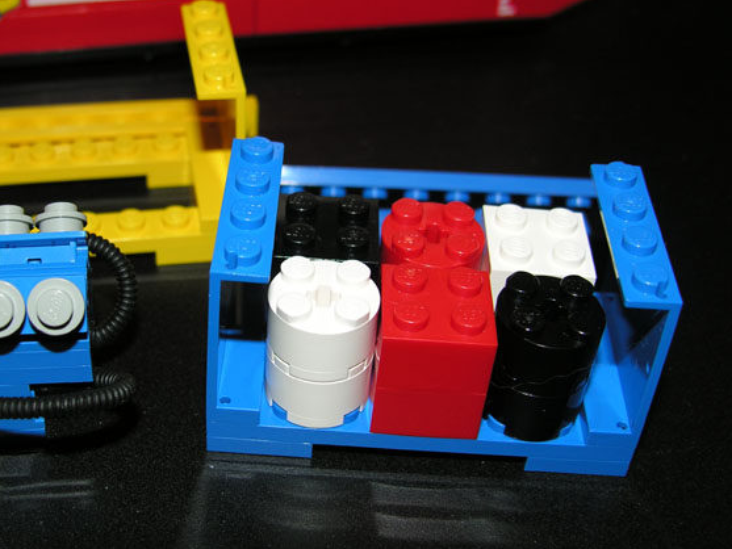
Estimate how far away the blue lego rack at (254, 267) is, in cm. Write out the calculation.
Opposite edges: (207, 304), (682, 304)
Real size ≈ 7.3 cm
Size in pixels = 682 - 207 = 475 px
Focal length ≈ 1120 px
Distance from the camera = focal length * real size / size in pixels = 1120 * 7.3 / 475 = 17.2 cm
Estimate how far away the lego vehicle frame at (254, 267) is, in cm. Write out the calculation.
Opposite edges: (208, 305), (682, 305)
Real size ≈ 7.3 cm
Size in pixels = 682 - 208 = 474 px
Distance from the camera = focal length * real size / size in pixels = 1120 * 7.3 / 474 = 17.2 cm
